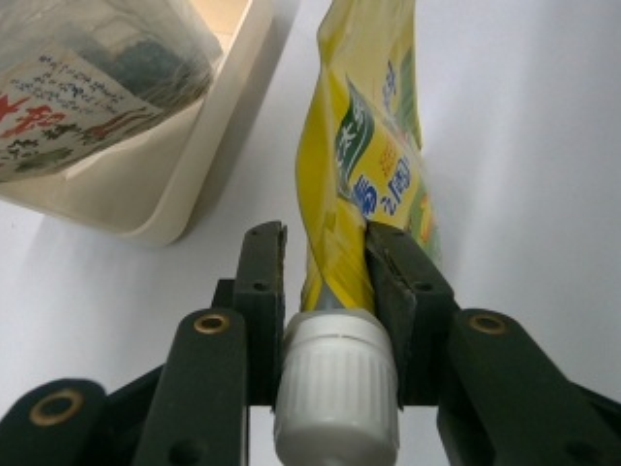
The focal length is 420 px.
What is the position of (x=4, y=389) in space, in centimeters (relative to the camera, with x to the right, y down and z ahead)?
(-21.6, 11.1, 28.0)

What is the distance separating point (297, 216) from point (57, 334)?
191mm

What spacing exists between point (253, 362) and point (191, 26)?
0.541 feet

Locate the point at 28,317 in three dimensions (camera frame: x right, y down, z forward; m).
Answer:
(-0.208, 0.062, 0.294)

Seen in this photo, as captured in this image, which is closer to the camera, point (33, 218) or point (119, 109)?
point (119, 109)

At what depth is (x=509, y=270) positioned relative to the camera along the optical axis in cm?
24.9

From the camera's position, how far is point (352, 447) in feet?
0.227

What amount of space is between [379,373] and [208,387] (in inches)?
1.26

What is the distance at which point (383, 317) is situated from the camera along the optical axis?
9.0cm

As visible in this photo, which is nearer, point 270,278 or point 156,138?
point 270,278

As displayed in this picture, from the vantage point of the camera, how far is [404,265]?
0.088 metres

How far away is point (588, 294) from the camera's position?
9.39 inches

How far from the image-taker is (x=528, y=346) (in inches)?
2.70

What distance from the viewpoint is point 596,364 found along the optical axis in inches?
8.99

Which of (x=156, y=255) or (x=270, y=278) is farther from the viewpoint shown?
(x=156, y=255)

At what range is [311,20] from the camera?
0.327 metres

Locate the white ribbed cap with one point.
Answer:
(338, 387)

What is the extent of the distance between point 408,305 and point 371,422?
0.021 meters
